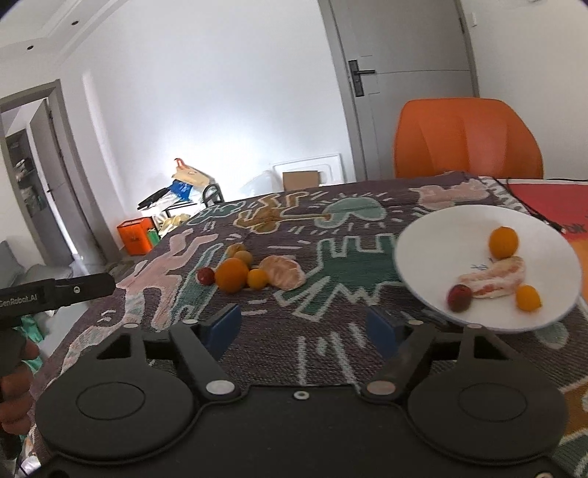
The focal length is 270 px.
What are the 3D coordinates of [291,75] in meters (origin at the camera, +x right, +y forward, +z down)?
(-0.064, 1.511, -1.055)

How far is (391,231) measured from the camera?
0.37 meters

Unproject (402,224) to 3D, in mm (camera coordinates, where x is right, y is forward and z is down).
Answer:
(147, 380, -26)

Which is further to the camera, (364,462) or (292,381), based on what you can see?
(292,381)

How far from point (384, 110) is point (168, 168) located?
1735 mm

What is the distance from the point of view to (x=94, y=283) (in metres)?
0.17

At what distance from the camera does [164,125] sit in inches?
73.23

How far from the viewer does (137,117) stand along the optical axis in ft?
6.10

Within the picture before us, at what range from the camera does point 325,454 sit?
1.49 inches

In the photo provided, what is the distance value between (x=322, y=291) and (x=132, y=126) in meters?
2.45

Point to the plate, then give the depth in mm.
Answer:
(529, 298), 177 mm

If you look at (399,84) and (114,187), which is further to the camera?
(114,187)

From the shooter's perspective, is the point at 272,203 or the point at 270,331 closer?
the point at 270,331

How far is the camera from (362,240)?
1.201 feet

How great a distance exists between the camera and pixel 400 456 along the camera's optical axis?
3.5 centimetres

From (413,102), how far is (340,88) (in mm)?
963

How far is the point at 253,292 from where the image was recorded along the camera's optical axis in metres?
0.32

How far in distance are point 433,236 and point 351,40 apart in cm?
158.7
